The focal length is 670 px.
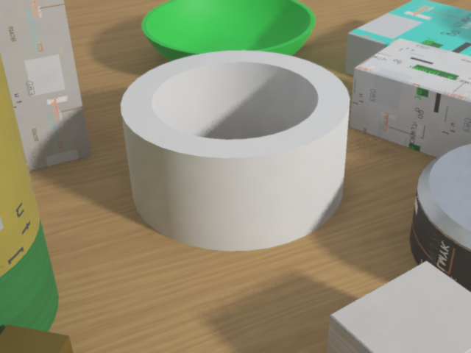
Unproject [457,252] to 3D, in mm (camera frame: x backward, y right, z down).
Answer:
(-245, 81, 28)

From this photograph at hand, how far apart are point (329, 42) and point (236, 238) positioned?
0.767 ft

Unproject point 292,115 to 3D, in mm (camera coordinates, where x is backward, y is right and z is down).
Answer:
(-340, 29, -31)

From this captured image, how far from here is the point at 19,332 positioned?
0.224 m

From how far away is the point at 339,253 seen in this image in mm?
287

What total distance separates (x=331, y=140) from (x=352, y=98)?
0.090 m

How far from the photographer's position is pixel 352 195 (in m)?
0.322

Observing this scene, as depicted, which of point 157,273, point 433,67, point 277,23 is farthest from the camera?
point 277,23

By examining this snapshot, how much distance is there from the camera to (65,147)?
0.347 meters

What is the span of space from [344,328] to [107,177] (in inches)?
6.69

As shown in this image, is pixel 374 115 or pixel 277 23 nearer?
pixel 374 115

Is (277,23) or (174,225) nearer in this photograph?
(174,225)

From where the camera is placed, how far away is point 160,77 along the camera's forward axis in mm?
325

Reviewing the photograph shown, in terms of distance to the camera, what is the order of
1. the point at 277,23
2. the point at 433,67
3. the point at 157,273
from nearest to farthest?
the point at 157,273 < the point at 433,67 < the point at 277,23

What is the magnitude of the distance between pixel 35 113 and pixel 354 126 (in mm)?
170

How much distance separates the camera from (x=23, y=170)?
0.227 metres

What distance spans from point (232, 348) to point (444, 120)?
164 millimetres

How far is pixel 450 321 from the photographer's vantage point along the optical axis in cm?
21.1

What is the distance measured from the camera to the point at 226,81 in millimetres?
343

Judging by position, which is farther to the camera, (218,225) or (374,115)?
(374,115)

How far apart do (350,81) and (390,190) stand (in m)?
0.119

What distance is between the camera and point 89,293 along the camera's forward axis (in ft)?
0.890

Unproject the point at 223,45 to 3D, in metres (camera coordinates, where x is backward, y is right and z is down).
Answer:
(-0.465, -0.008, -0.091)
